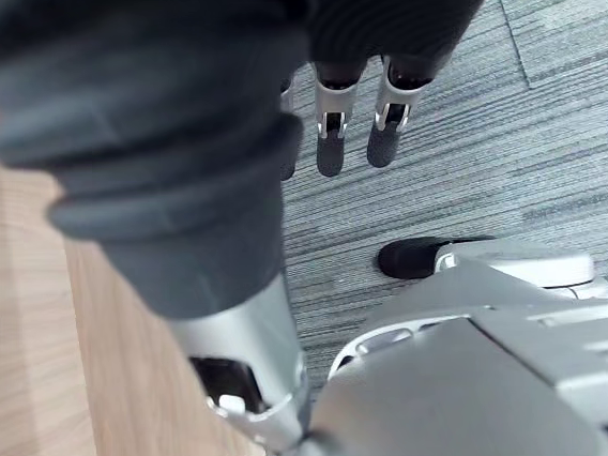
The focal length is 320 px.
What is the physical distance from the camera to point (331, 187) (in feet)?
2.028

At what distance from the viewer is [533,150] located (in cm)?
53.0

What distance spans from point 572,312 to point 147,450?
76.5 cm

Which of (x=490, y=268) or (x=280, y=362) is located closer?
(x=280, y=362)

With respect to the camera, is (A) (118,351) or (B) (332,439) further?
(A) (118,351)

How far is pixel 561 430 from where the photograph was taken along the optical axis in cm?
7.0

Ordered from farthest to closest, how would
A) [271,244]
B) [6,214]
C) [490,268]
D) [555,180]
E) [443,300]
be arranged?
1. [6,214]
2. [555,180]
3. [490,268]
4. [443,300]
5. [271,244]

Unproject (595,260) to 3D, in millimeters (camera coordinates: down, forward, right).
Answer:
(49, 498, 431)

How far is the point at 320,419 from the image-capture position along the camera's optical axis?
0.099 metres

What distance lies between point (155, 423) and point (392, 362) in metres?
0.685

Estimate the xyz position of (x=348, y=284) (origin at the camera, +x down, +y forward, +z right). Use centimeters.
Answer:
(10.4, 59.7, 8.1)

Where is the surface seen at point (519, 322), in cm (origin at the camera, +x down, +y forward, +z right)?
(3.2, 11.1, 7.2)

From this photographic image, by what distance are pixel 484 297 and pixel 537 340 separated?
68 millimetres

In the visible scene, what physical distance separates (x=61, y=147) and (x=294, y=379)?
0.220ft

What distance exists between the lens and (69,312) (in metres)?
0.676

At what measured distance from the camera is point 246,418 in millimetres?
75

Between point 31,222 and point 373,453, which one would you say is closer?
point 373,453

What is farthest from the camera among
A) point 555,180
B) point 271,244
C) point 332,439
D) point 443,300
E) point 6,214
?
point 6,214

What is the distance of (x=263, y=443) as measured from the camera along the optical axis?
8.3 centimetres

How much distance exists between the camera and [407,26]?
0.225ft

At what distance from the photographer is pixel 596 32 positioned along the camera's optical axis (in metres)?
0.515

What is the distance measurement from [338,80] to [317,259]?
1.653 ft

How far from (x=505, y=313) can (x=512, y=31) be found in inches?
23.84
